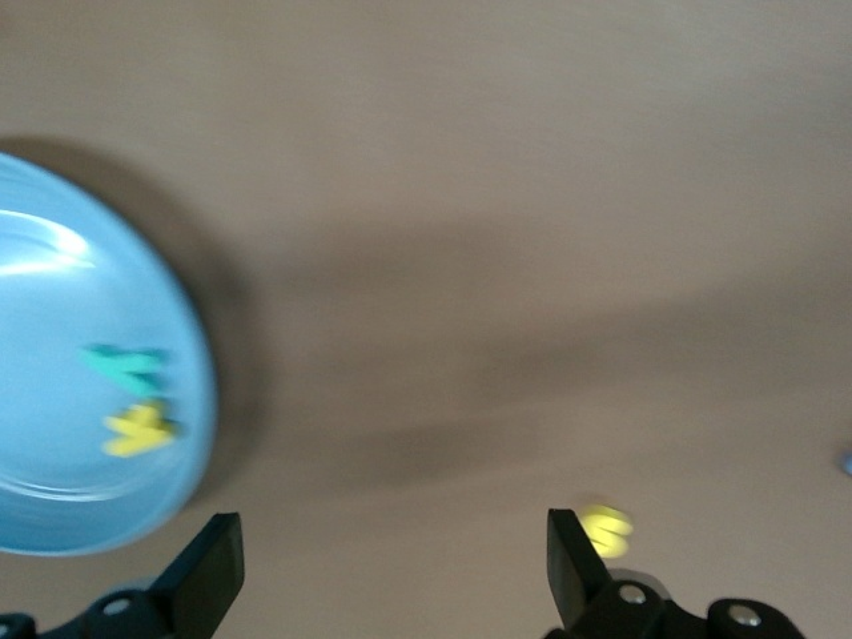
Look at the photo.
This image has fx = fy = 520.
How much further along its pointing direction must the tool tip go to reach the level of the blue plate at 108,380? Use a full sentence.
In the gripper's forward direction, the gap from the tips to the blue plate at 108,380 measures 8.6 centimeters.
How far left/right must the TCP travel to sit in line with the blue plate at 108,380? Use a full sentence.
Relative to the jaws, the side-to-side position of the blue plate at 108,380 is 14.6 centimeters left.
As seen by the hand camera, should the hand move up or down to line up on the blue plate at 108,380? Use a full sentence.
To aim directly at the blue plate at 108,380, the end effector must shift, in its own camera frame, up.
